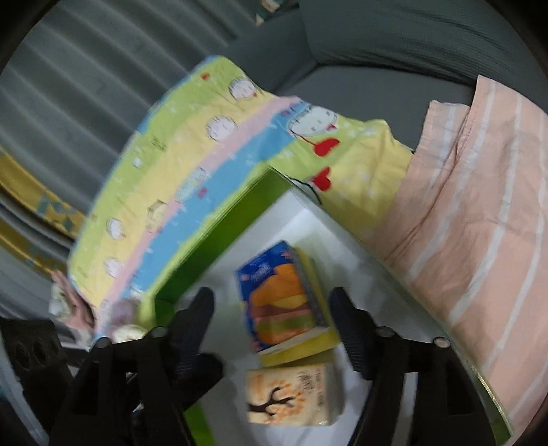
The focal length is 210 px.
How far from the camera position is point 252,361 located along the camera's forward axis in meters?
0.184

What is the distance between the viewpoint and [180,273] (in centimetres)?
21.1

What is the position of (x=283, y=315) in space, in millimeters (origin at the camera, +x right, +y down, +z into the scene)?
(7, 52, 130)

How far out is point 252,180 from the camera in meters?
0.326

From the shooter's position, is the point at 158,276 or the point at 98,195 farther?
the point at 98,195

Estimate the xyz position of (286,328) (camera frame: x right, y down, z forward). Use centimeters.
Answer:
(0.9, 5.9, 12.6)

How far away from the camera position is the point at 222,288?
251 millimetres

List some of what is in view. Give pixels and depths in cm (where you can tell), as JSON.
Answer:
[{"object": "pink striped cloth", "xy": [480, 222]}, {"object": "dark grey sofa", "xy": [376, 41]}, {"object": "yellow sponge", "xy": [308, 348], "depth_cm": 14.5}, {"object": "cream tree-print tissue pack", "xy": [294, 394], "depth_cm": 12.4}, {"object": "green box", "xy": [212, 247], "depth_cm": 21.0}, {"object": "blue tissue pack", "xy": [277, 292], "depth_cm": 14.1}]

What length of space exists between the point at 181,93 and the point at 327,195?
1.679 feet

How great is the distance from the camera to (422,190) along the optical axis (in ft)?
0.566

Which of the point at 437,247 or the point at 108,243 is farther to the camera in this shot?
the point at 108,243

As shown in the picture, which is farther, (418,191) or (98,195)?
(98,195)

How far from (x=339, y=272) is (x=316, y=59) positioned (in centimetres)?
63.6

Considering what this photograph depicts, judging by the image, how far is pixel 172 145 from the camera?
49.6cm

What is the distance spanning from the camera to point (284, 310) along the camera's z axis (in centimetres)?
13.1

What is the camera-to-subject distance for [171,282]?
0.695 feet

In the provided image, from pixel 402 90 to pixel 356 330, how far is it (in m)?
0.409

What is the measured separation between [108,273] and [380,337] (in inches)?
31.64
